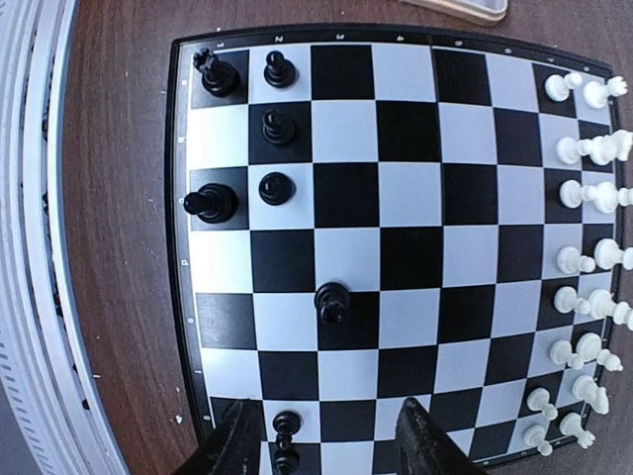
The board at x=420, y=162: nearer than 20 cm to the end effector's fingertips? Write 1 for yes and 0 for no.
1

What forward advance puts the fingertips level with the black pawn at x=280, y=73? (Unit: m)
Something like 0.103 m.

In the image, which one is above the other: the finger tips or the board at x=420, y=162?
In the image, the board at x=420, y=162 is above the finger tips.

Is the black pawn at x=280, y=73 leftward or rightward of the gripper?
Left, no doubt.

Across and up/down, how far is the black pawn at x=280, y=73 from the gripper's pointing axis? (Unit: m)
It's 0.022 m left and 0.098 m up in the gripper's frame.

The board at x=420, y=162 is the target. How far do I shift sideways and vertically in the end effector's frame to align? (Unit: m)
In gripper coordinates, pointing the fingers straight at the board at x=420, y=162 calls for a shift of 0.047 m right and 0.056 m up.

